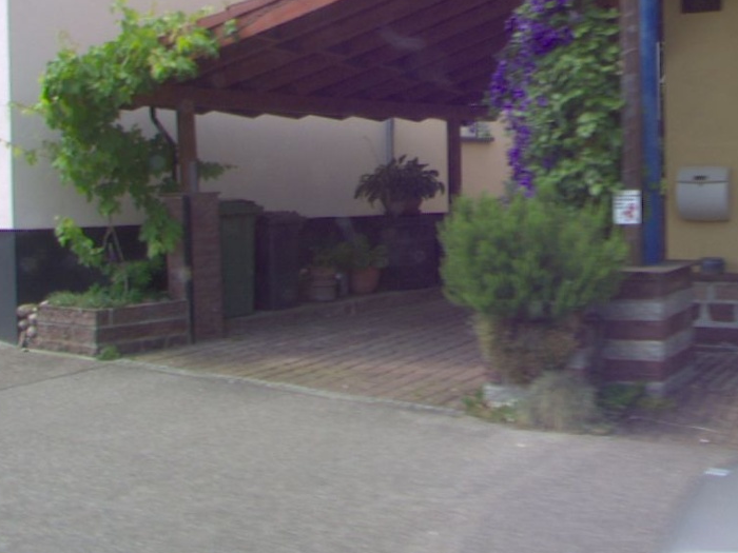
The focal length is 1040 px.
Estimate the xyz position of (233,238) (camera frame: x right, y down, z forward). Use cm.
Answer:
(-122, -35, 976)

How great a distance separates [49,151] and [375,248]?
3516 millimetres

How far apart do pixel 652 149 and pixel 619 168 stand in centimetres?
27

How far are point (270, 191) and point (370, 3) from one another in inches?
145

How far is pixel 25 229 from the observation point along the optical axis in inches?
370

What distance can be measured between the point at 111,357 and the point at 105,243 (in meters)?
1.01

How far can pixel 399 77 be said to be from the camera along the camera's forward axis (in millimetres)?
10159

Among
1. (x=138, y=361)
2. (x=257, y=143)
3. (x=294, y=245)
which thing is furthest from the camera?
(x=257, y=143)

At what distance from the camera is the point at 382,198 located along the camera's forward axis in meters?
11.2

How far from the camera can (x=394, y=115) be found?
11.0m

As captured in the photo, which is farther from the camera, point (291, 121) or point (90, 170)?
point (291, 121)

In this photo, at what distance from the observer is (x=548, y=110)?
658 centimetres

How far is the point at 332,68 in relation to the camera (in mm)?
9897

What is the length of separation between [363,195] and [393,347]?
3.08 metres

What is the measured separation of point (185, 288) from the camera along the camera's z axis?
9.33 meters

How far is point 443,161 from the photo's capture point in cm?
1314

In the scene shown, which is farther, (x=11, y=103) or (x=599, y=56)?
(x=11, y=103)

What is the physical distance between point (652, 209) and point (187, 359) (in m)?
3.89

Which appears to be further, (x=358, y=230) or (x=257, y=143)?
(x=358, y=230)

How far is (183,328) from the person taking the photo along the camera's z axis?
362 inches

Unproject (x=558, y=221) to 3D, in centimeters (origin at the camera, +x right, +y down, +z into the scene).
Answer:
(113, -31, 607)

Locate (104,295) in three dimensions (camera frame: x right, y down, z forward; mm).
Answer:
(-2135, 141, 8882)

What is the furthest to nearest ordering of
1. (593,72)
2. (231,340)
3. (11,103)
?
(231,340), (11,103), (593,72)
